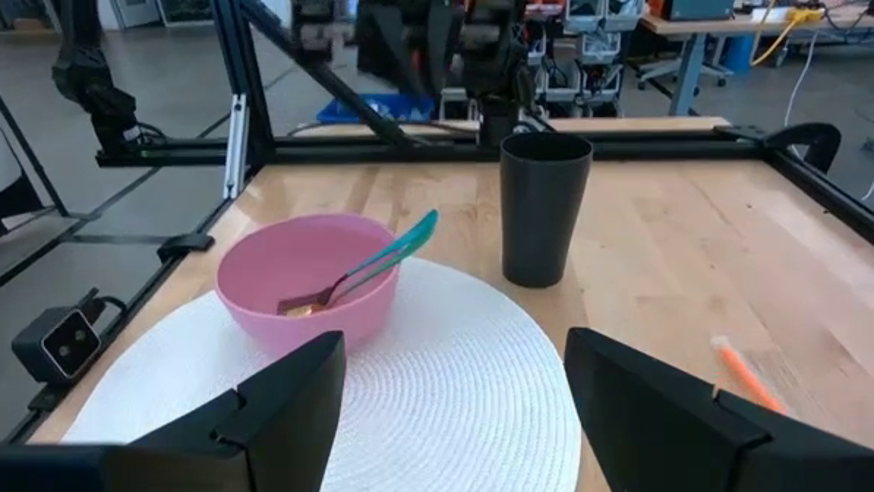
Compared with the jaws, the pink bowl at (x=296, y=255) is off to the left.
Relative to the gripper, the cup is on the right.
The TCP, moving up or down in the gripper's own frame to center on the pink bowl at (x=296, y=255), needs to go 9 cm down.
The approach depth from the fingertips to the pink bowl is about 31 cm.
